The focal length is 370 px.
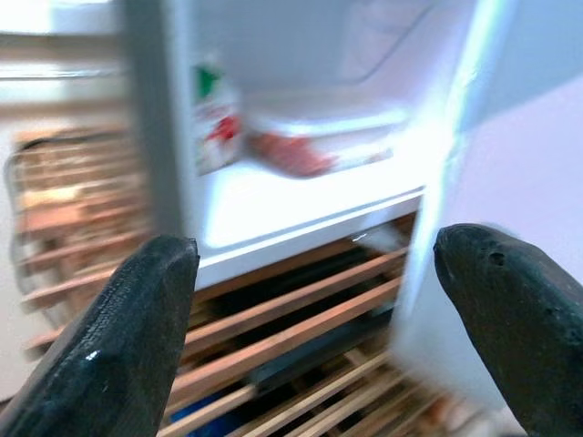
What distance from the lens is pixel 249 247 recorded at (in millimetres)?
302

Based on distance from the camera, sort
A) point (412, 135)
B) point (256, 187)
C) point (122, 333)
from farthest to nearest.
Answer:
point (412, 135) > point (256, 187) > point (122, 333)

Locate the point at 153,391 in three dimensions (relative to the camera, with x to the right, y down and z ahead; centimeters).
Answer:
(-2.6, 3.4, 7.1)

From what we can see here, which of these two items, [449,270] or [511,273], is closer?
[511,273]

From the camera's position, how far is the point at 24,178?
0.485m

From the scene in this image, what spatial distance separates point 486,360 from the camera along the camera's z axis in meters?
0.081

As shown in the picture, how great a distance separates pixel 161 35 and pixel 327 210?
0.687ft

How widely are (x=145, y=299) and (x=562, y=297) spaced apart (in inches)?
2.88

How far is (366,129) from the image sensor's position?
0.425 meters

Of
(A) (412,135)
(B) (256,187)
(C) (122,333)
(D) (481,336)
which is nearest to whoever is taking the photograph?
(C) (122,333)

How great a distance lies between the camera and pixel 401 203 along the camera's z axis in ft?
1.251

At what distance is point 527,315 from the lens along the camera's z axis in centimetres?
6.7

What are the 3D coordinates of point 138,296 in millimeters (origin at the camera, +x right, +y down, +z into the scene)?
(-27, 15, 66)

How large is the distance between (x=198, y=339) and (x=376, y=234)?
213 mm

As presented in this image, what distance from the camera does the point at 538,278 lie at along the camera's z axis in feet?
0.220

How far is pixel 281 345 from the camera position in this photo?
0.266 metres

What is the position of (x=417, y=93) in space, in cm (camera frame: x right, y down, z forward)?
(16.5, -15.3, 47.2)

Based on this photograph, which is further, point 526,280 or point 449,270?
point 449,270

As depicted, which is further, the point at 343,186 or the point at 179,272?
the point at 343,186

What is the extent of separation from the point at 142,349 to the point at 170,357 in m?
0.016

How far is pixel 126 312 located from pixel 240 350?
0.212 metres

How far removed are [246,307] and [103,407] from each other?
0.257 m

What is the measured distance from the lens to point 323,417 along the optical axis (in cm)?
40.6
